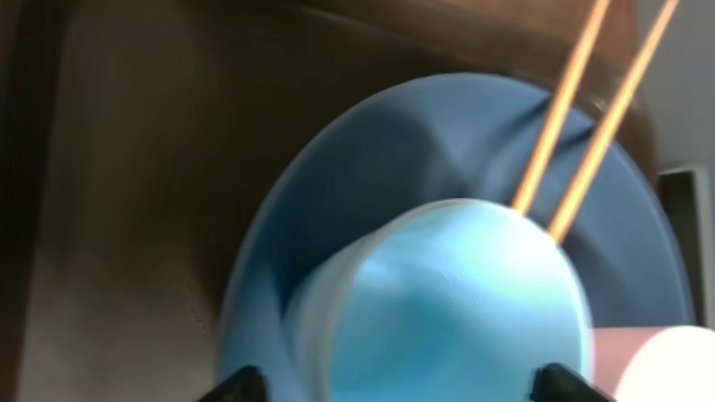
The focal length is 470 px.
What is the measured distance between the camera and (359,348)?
0.181 meters

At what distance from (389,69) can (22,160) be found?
0.464ft

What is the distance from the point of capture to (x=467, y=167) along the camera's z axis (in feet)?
0.674

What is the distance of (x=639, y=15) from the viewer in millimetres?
288

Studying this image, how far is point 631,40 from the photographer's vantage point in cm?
28.3

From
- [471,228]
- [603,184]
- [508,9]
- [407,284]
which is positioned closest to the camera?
[471,228]

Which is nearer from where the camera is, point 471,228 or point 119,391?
point 471,228

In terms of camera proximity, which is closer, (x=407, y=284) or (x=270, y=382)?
(x=270, y=382)

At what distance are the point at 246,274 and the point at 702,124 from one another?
25.7 cm

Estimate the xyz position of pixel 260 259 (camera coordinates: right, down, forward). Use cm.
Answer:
(-2.8, 1.7, 14.1)

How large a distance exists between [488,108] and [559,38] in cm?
11.2

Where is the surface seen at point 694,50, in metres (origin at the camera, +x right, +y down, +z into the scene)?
(0.194, -0.087, 0.255)

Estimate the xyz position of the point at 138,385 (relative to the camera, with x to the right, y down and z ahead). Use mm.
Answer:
(-73, 62, 158)

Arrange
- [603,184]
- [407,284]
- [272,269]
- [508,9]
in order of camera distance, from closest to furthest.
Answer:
1. [272,269]
2. [407,284]
3. [603,184]
4. [508,9]

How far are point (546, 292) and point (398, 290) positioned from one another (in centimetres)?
7.0

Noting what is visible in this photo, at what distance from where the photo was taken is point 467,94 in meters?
0.177

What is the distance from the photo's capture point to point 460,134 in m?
0.192

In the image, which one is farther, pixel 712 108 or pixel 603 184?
pixel 712 108

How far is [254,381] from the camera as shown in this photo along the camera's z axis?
9.0 centimetres

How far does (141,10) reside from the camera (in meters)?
0.178

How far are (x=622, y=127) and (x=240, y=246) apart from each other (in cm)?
22.5

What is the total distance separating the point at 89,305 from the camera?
15.7 centimetres

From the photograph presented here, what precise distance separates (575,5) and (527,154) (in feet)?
0.414
